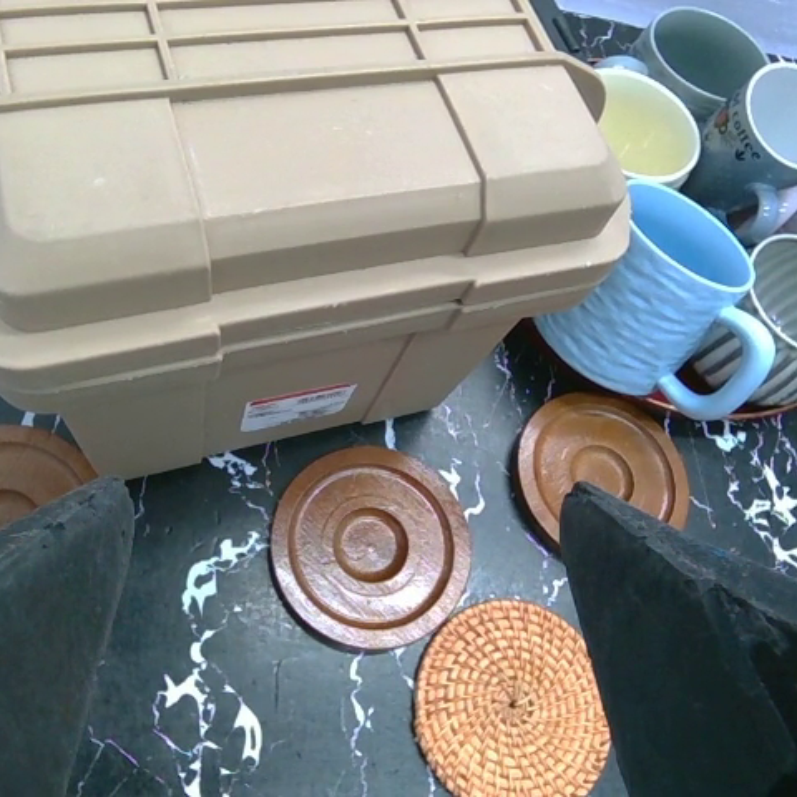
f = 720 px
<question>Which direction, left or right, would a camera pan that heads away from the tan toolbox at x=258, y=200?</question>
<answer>right</answer>
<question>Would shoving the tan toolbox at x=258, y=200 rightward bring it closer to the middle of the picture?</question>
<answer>yes</answer>
